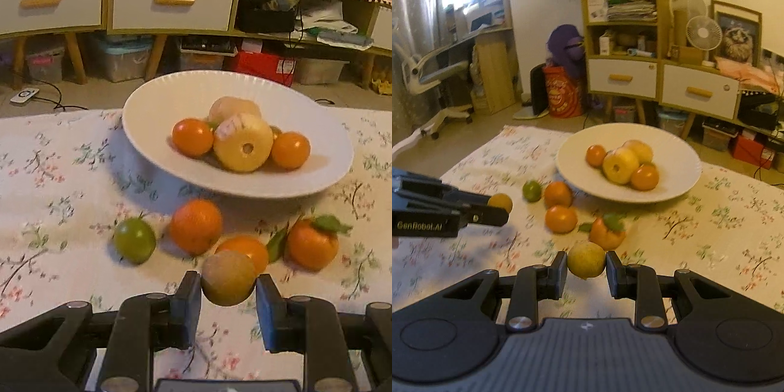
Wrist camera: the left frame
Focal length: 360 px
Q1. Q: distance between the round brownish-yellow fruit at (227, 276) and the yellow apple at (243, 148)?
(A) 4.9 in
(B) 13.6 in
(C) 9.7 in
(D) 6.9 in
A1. D

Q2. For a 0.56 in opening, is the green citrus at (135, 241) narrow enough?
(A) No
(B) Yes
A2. A

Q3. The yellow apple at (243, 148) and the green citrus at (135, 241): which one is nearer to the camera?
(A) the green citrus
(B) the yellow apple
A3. A

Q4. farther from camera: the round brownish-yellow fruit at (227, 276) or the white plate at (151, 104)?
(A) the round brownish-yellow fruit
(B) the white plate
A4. B

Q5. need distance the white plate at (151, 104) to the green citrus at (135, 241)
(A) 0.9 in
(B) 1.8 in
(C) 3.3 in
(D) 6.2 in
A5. D

